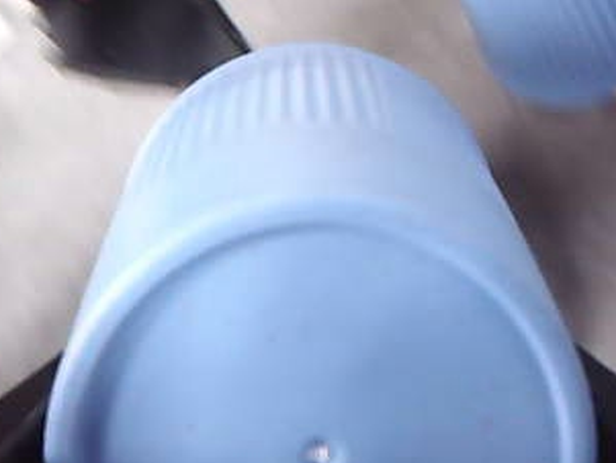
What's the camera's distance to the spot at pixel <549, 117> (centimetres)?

That's 34.3 centimetres.

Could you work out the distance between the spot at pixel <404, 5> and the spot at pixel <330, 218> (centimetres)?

37.3 centimetres or so.

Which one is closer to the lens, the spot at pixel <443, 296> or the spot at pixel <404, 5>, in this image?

That would be the spot at pixel <443, 296>.

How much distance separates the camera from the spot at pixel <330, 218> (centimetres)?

That's 8.6 centimetres.

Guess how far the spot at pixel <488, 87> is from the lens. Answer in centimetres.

The spot at pixel <488, 87> sits about 37.3 centimetres away.

